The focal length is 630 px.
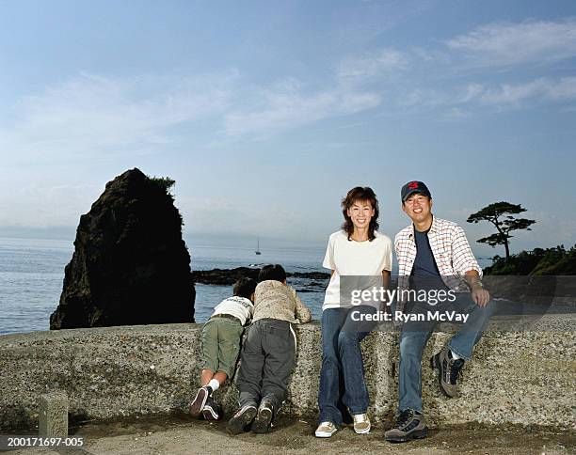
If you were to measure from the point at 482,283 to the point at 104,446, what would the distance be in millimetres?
2606

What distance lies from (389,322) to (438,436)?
2.64ft

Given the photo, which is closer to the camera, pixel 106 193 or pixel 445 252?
pixel 445 252

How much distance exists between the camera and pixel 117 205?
4031 centimetres

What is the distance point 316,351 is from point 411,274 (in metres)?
0.85

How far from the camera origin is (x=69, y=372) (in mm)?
4250

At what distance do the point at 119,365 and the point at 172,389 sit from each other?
1.34 feet

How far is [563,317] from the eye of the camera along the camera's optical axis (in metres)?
4.39

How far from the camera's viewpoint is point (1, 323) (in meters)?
36.9

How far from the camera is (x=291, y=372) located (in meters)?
4.36

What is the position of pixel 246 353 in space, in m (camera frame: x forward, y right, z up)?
(4.34, -0.29, -0.88)

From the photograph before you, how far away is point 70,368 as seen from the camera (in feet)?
13.9

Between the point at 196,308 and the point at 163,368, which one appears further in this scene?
the point at 196,308

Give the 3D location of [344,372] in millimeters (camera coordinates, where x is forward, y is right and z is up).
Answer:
(4105, 367, -953)

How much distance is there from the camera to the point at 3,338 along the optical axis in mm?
4270

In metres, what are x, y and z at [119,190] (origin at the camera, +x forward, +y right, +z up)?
(41.06, -11.07, 2.44)

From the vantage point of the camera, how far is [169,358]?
4367mm

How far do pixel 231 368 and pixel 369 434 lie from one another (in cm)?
103

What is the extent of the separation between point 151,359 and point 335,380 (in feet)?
4.23

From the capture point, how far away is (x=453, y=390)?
4.10m
